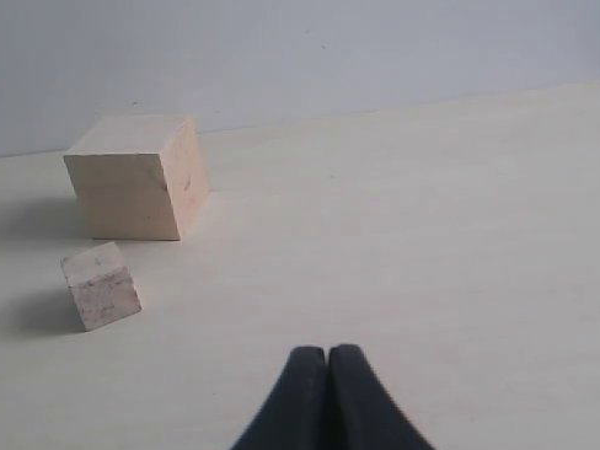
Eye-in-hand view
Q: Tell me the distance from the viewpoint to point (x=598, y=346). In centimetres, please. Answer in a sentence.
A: The camera is separated from point (x=598, y=346) by 35.6 centimetres.
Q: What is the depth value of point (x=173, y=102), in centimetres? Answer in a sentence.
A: Relative to the camera, point (x=173, y=102) sits at a depth of 65.5 centimetres.
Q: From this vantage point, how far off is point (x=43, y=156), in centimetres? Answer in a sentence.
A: Point (x=43, y=156) has a depth from the camera of 65.9 centimetres.
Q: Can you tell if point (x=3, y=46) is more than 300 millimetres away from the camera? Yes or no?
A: yes
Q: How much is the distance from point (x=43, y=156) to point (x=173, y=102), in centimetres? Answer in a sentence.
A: The estimated distance from point (x=173, y=102) to point (x=43, y=156) is 15.0 centimetres.
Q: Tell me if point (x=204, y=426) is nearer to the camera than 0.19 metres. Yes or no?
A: no
